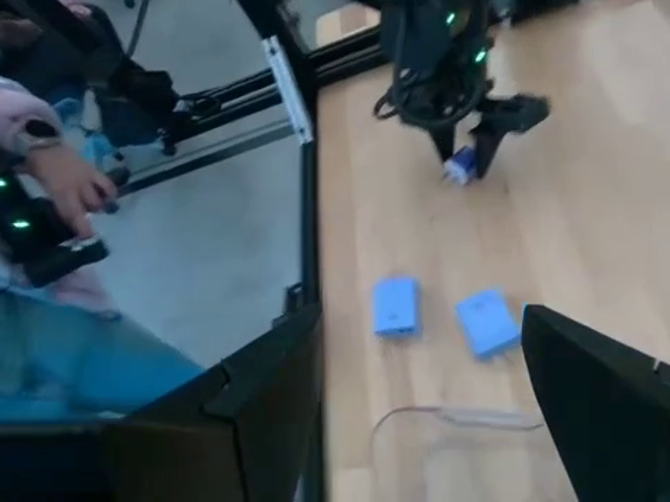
Q1. Quick one: fingertip distance to the blue plug block near 395,292? Tell me briefly.
A1. From the end effector fingertips to the blue plug block near 395,292 it is 363 mm.

